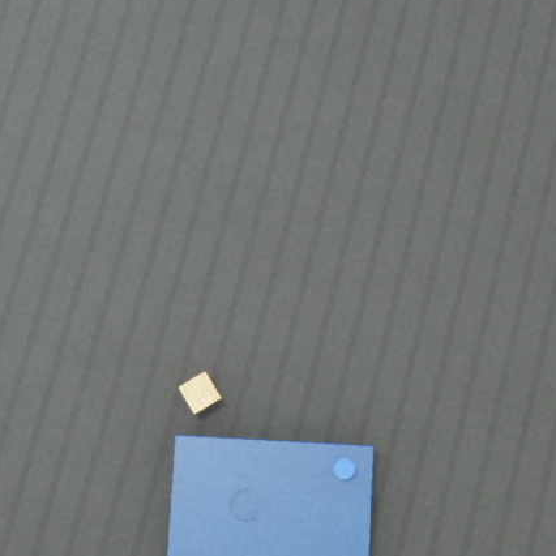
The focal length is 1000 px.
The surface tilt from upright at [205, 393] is 90 degrees.
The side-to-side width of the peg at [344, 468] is 0.016 metres.
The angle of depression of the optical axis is 82 degrees.
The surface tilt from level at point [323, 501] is 0 degrees.
